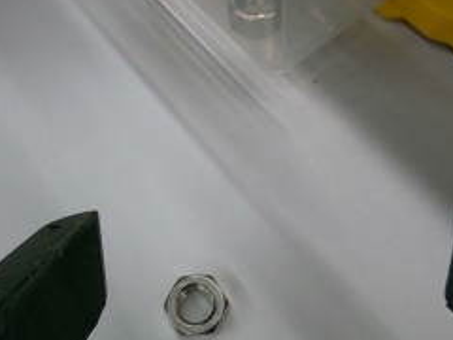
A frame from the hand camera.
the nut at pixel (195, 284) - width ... 2 centimetres.
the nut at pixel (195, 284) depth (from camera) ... 16 centimetres.
